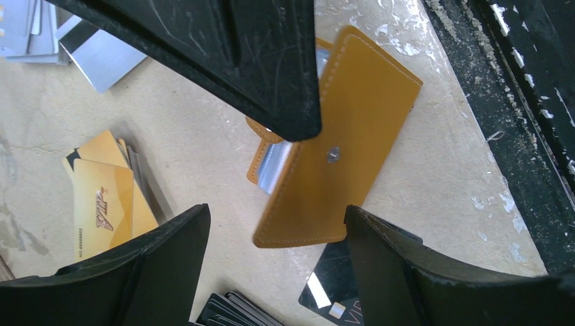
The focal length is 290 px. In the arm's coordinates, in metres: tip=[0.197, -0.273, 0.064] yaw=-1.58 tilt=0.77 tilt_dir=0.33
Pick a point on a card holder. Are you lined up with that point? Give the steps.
Card holder: pixel (308, 225)
Where the gripper would land if lowered straight down: (276, 213)
Error right in the picture ≈ 0.016 m
Error up in the picture ≈ -0.006 m
Picture right, in the arm's axes = (cos(yaw), sin(yaw)) = (cos(-1.58), sin(-1.58)) = (-0.009, -1.000)
Picture up, in the arm's axes = (-sin(yaw), cos(yaw)) = (1.000, -0.009)
Move = error right · picture right + error up · picture up = 0.016 · (-0.009, -1.000) + (-0.006) · (1.000, -0.009) = (-0.006, -0.016) m
New position = tip + move = (0.197, -0.273) + (-0.006, -0.016) = (0.191, -0.289) m
Distance to move = √((-0.006)² + (-0.016)²) = 0.017 m
Lined up (within 0.02 m)? 0.017 < 0.02, so yes
